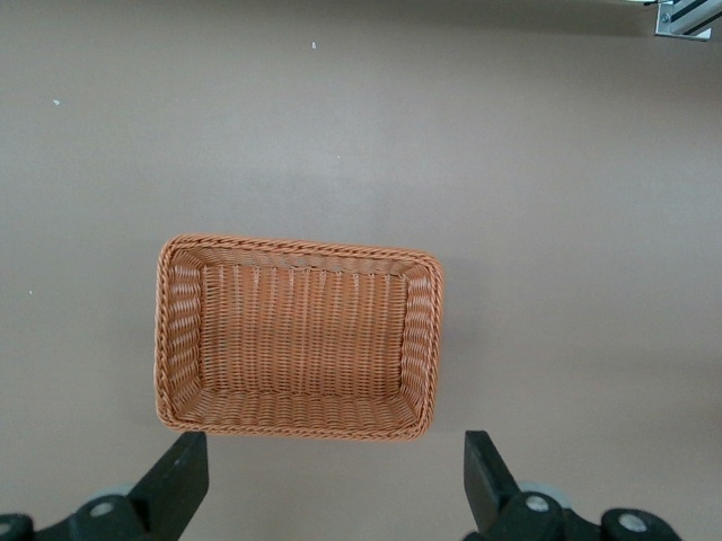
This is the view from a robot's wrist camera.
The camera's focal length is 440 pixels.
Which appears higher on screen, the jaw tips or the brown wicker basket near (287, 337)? The brown wicker basket near (287, 337)
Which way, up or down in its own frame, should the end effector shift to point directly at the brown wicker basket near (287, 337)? Down
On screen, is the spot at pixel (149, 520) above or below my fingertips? Below
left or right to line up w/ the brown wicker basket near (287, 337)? Left
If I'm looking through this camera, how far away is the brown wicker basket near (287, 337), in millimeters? 595 mm
